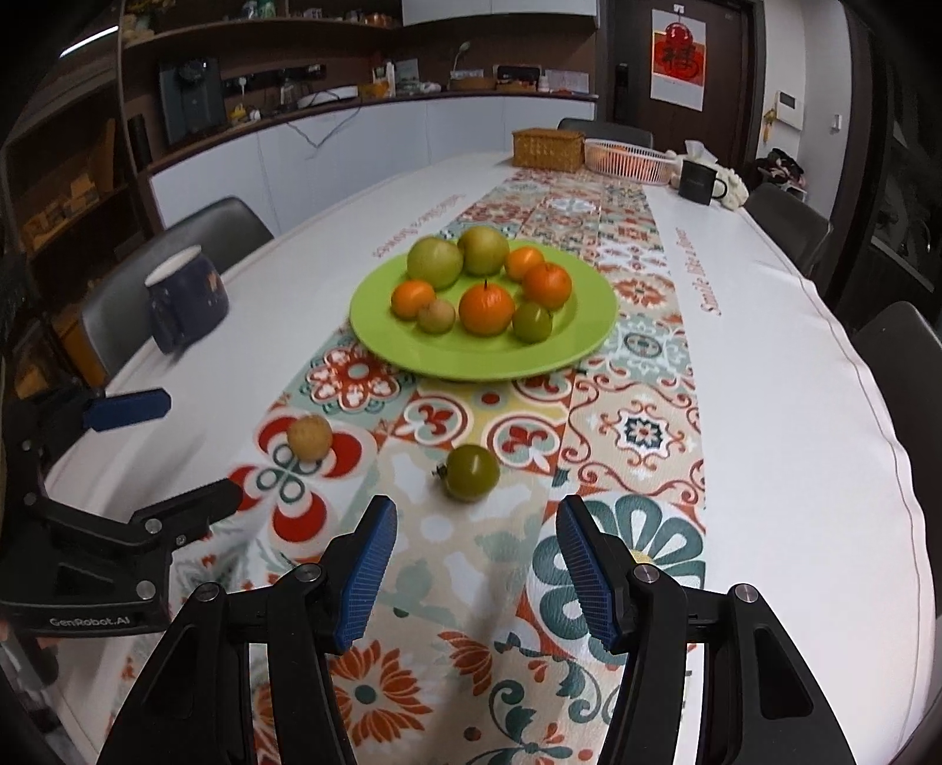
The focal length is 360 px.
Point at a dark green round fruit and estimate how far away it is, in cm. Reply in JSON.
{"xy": [469, 474], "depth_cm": 16.8}
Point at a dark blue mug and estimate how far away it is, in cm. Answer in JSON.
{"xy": [188, 293], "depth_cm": 26.6}
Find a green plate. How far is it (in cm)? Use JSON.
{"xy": [456, 354], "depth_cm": 23.9}
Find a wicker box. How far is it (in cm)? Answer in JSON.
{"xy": [537, 147], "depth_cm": 68.9}
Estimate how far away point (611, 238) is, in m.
0.417
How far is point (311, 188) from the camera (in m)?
1.025
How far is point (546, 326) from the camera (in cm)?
24.3
